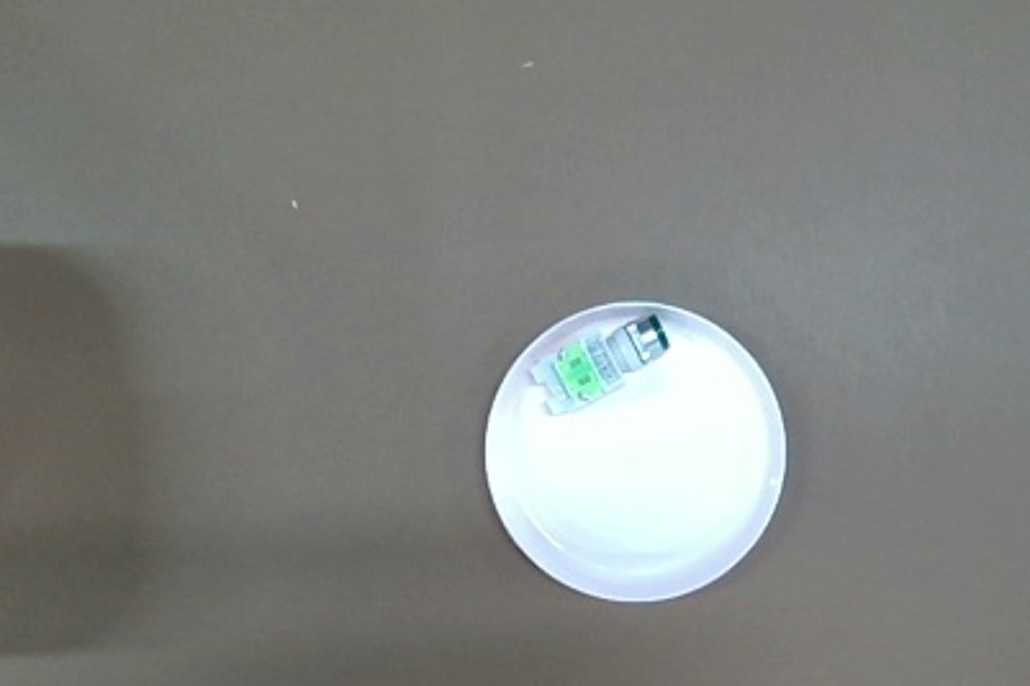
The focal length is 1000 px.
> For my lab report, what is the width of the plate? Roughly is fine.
7 inches
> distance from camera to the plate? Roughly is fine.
25 inches
